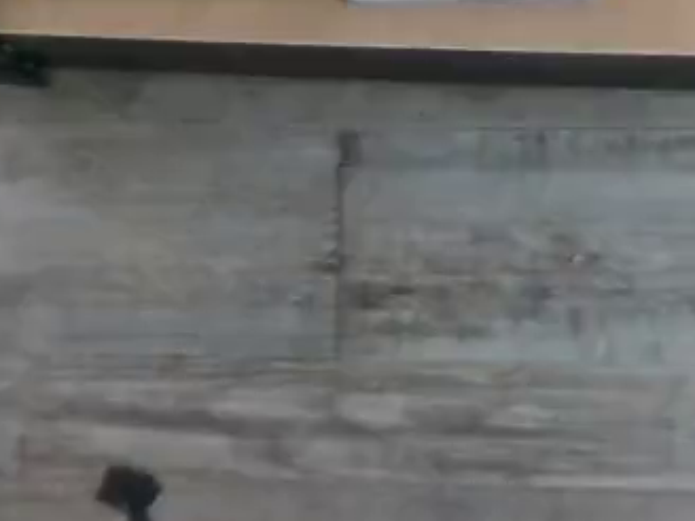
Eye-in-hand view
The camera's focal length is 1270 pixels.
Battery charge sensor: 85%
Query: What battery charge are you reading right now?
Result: My battery charge reads 85%.
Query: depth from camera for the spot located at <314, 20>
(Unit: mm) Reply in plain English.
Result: Roughly 671 mm from the viewpoint.
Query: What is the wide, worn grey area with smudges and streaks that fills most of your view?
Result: It is a flat, weathered-looking grey surface with a streaky, wood-like look.
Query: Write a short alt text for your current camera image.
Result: Blurry view of a worn, streaked surface
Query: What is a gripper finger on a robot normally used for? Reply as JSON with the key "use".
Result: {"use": "grasping and holding objects"}
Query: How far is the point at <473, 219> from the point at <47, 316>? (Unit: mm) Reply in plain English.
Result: It comes to 253 mm.
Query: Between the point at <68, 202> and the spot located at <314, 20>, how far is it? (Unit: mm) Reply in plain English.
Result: Somewhere around 188 mm.
